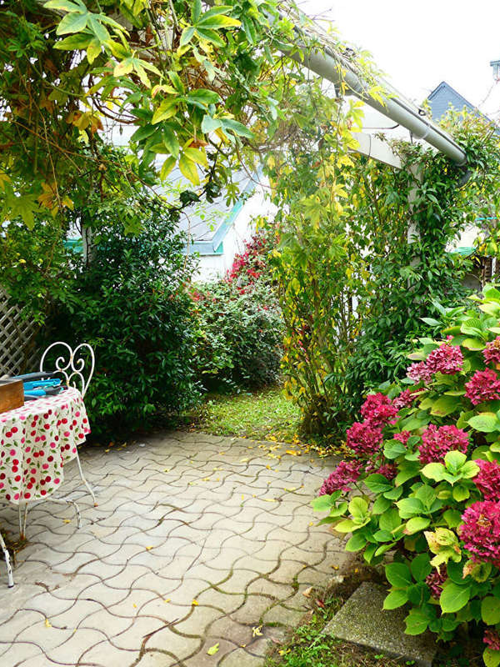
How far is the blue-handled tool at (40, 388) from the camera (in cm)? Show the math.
Opposite edges: (23, 391), (62, 386)
True size parallel to the image plane ≈ 24.7 cm
Size in pixels = √((62 - 23)² + (391 - 386)²) = 39 px
Focal length ≈ 540 px
Depth = focal length · true size / size in pixels = 540 · 24.7 / 39 = 342.0 cm
